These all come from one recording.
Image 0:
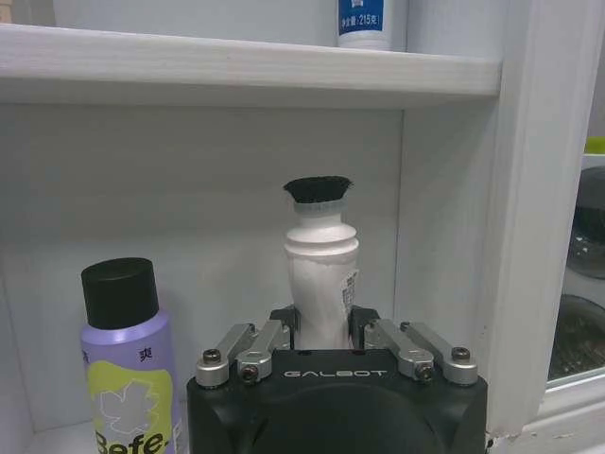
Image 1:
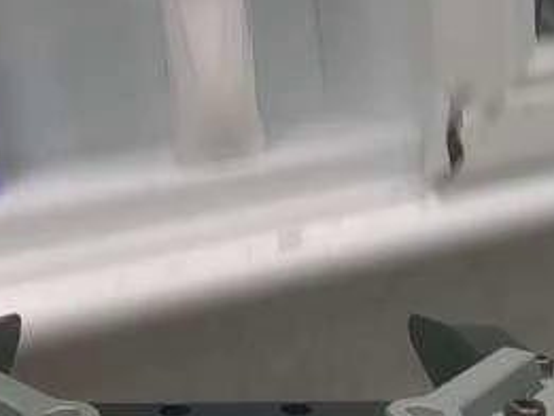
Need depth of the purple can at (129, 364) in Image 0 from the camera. 17.2 cm
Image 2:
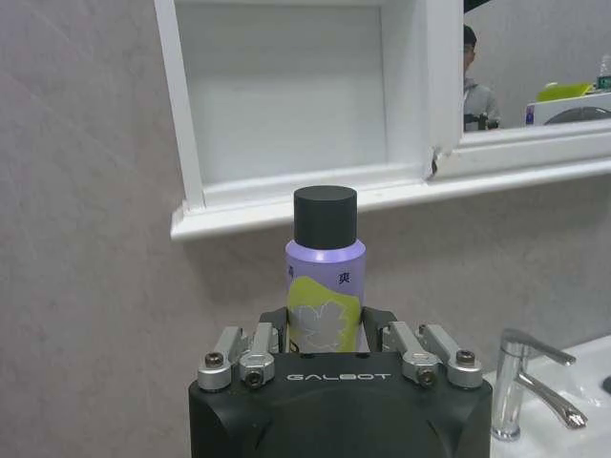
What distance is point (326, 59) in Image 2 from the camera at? 46.4 cm
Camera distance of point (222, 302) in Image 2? 48.7 cm
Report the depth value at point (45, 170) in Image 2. 40.2 cm
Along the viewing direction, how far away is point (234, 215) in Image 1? 32.8 cm
